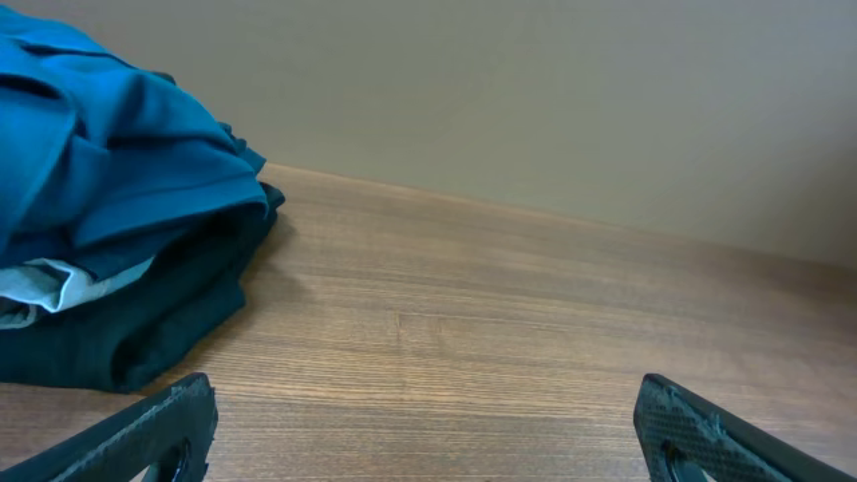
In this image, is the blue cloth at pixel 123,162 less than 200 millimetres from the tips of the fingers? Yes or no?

no

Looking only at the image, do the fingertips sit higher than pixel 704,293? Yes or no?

no

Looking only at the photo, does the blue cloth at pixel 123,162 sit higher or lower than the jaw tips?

higher

